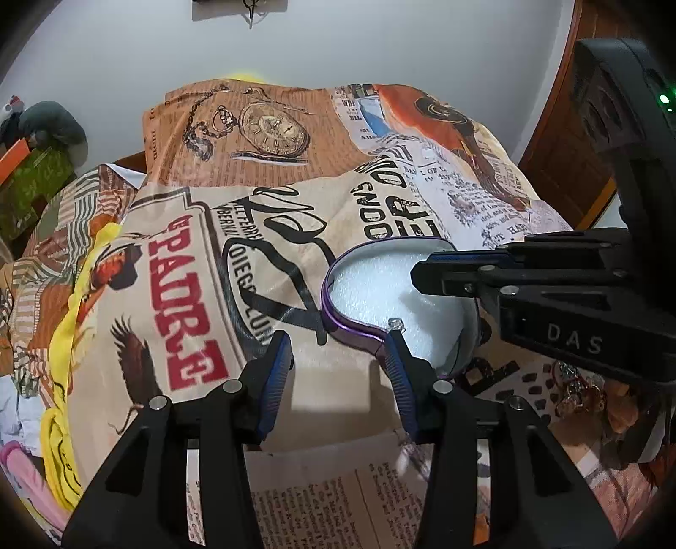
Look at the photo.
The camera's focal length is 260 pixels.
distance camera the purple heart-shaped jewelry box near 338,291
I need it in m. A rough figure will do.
Close to 0.16 meters.

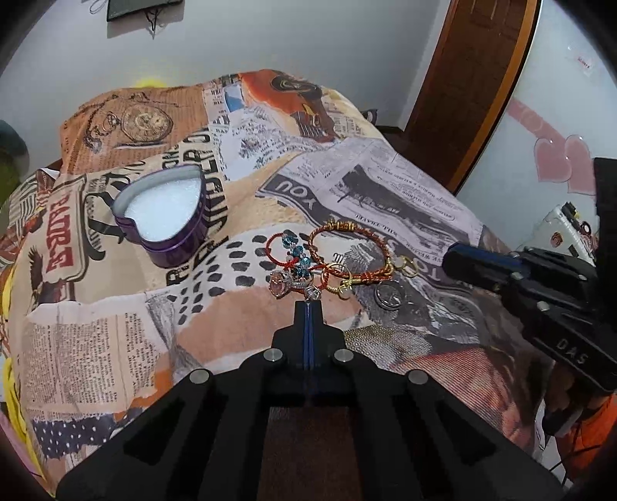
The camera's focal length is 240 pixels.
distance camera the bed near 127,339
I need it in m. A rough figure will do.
Close to 0.13 meters.

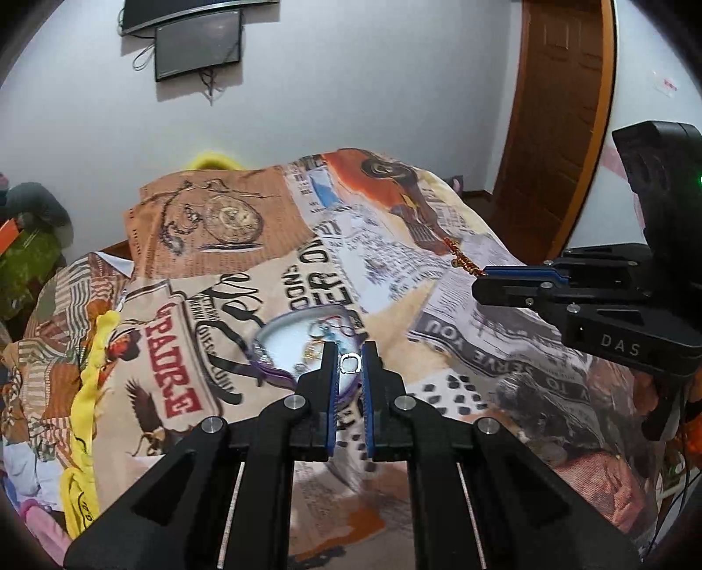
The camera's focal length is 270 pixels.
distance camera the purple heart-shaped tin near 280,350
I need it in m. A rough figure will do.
Close to 0.24 meters.

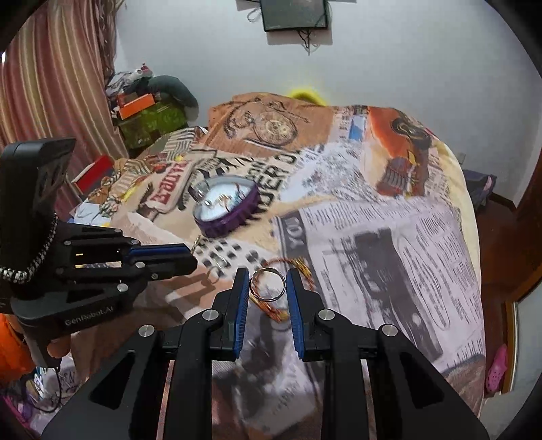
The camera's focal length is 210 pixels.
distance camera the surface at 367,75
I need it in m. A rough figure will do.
Close to 0.94 meters.

